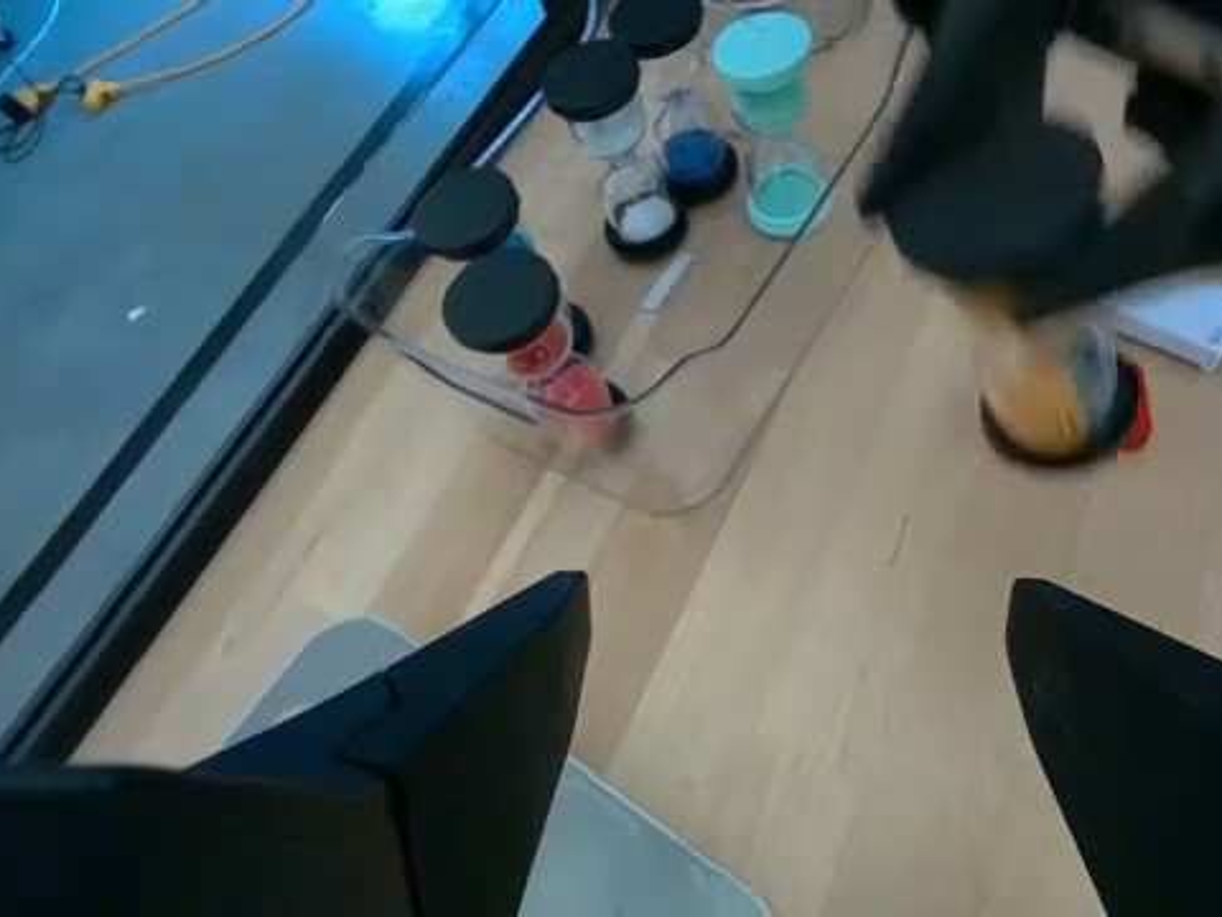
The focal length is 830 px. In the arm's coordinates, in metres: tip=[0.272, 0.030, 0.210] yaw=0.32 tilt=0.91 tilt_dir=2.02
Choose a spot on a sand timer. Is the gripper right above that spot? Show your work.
Sand timer: pixel (594, 75)
Going straight down, the gripper lands at: (847, 835)
Error right in the picture ≈ -0.085 m
Error up in the picture ≈ 0.301 m
Picture right, in the arm's axes = (cos(yaw), sin(yaw)) = (cos(0.32), sin(0.32)) = (0.949, 0.315)
Picture up, in the arm's axes = (-sin(yaw), cos(yaw)) = (-0.315, 0.949)
Move = error right × picture right + error up × picture up = -0.085 × (0.949, 0.315) + 0.301 × (-0.315, 0.949) = (-0.175, 0.259) m
Target = tip + move = (0.272, 0.030) + (-0.175, 0.259) = (0.097, 0.289) m
Distance to move = √((-0.175)² + 0.259²) = 0.313 m
Lined up (within 0.02 m)? 0.313 ≥ 0.02, so no
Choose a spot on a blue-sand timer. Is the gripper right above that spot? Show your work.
Blue-sand timer: pixel (765, 47)
Going straight down, the gripper lands at: (847, 835)
Error right in the picture ≈ -0.007 m
Error up in the picture ≈ 0.302 m
Picture right, in the arm's axes = (cos(yaw), sin(yaw)) = (cos(0.32), sin(0.32)) = (0.949, 0.315)
Picture up, in the arm's axes = (-sin(yaw), cos(yaw)) = (-0.315, 0.949)
Move = error right × picture right + error up × picture up = -0.007 × (0.949, 0.315) + 0.302 × (-0.315, 0.949) = (-0.102, 0.284) m
Target = tip + move = (0.272, 0.030) + (-0.102, 0.284) = (0.170, 0.314) m
Distance to move = √((-0.102)² + 0.284²) = 0.302 m
Lined up (within 0.02 m)? 0.302 ≥ 0.02, so no
